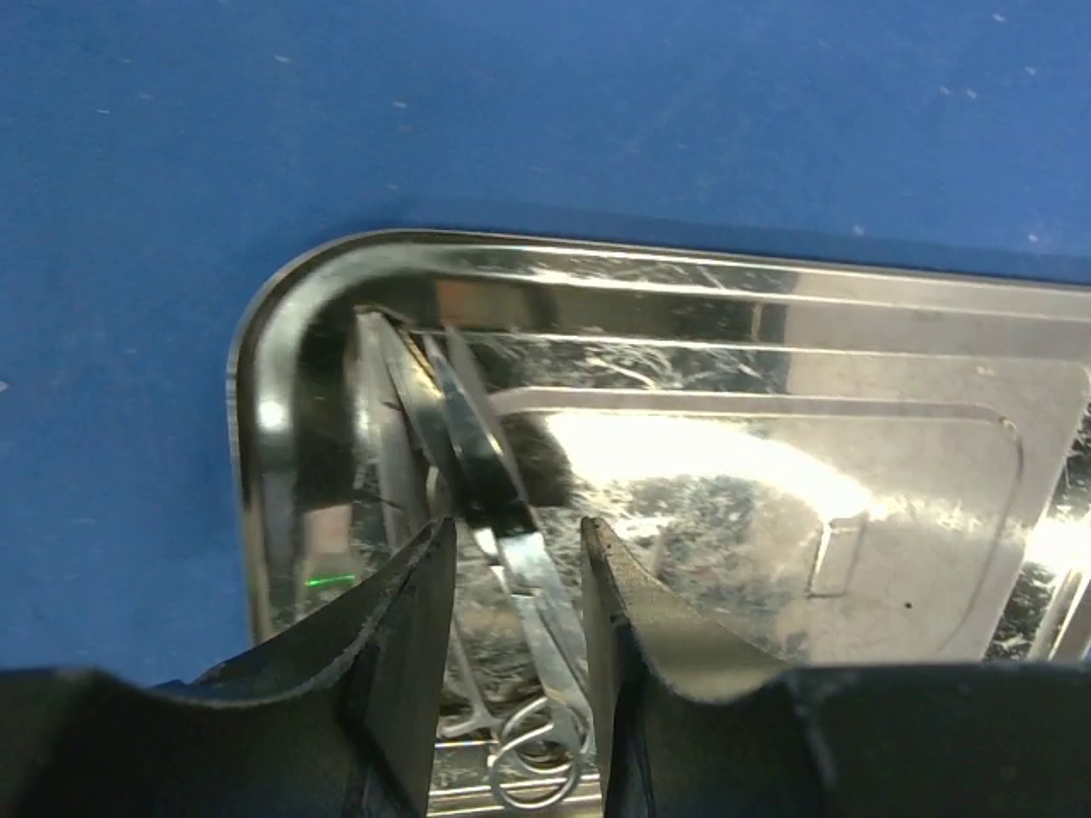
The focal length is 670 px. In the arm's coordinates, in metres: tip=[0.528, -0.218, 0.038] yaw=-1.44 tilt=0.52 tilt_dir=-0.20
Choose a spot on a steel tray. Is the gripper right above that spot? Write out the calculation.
Steel tray: at (767, 426)
Where the gripper would land: (515, 510)
Error right in the image ≈ 0.064 m
Error up in the image ≈ 0.015 m
Image right, in the arm's axes = (cos(yaw), sin(yaw)) = (cos(-1.44), sin(-1.44)) = (0.130, -0.991)
Image up, in the arm's axes = (-sin(yaw), cos(yaw)) = (0.991, 0.130)
Move = error right × image right + error up × image up = 0.064 × (0.130, -0.991) + 0.015 × (0.991, 0.130) = (0.023, -0.061) m
Target = tip + move = (0.528, -0.218) + (0.023, -0.061) = (0.551, -0.279) m
Length of the move = √(0.023² + (-0.061)²) = 0.065 m
Lined up (within 0.02 m)? 0.065 ≥ 0.02, so no
